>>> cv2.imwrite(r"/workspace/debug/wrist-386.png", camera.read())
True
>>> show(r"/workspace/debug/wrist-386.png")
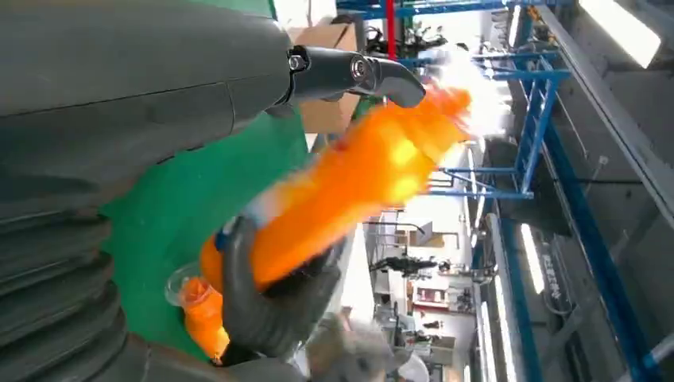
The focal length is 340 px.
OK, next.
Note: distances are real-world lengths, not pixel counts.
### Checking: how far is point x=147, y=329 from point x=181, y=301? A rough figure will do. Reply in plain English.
The direct distance between point x=147, y=329 and point x=181, y=301 works out to 5 centimetres.

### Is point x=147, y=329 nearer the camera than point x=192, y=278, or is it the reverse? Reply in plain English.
Looking at point x=147, y=329 and point x=192, y=278, the camera sits closer to point x=147, y=329.

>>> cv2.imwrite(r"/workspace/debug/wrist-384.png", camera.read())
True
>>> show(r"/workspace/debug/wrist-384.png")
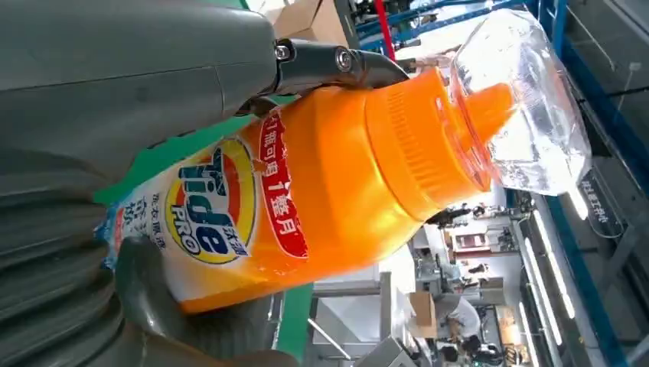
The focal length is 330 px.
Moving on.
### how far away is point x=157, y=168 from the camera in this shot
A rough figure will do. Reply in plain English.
Point x=157, y=168 is at a depth of 39 centimetres.

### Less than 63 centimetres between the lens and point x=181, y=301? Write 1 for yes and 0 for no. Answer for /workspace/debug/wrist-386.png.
1

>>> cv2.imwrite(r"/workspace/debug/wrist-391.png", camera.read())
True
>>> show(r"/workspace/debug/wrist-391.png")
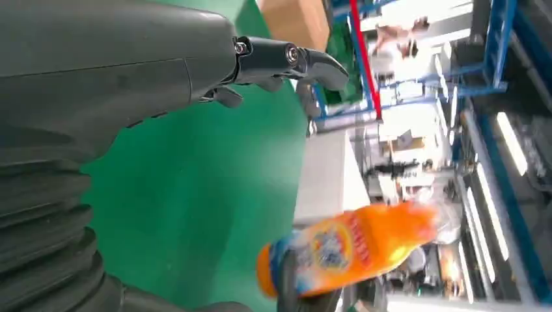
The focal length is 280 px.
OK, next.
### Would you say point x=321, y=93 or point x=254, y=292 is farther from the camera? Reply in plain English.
Comparing point x=321, y=93 with point x=254, y=292, the object at greater depth is point x=321, y=93.

